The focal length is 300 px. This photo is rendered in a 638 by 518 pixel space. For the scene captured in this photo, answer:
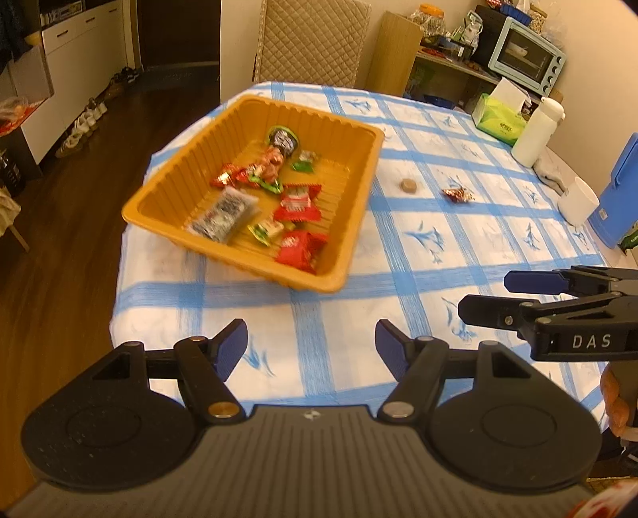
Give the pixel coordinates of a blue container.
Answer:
(622, 191)

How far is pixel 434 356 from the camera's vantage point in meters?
0.083

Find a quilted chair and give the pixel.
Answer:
(311, 40)

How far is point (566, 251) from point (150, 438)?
0.616m

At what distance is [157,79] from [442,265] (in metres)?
2.863

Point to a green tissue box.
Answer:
(499, 120)

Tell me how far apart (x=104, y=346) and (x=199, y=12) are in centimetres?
274.5

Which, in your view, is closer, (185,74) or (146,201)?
(146,201)

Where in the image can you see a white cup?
(578,201)

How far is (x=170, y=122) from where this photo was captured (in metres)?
1.690

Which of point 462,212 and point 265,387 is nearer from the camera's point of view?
point 265,387

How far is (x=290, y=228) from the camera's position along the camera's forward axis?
1.047ft

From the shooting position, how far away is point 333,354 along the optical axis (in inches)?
9.97

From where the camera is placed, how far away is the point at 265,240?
1.002 feet

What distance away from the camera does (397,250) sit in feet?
1.099

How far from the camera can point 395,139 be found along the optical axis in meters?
0.486

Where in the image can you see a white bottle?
(536, 132)

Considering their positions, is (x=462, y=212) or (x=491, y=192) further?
(x=491, y=192)

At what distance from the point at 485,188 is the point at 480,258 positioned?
0.592 feet

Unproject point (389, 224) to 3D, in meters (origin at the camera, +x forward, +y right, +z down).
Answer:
(0.357, 0.096, -0.034)

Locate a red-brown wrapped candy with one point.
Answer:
(457,194)

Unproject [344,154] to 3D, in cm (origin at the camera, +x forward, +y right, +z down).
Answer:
(40.1, 4.6, -13.8)

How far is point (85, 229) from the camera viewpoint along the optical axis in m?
1.121
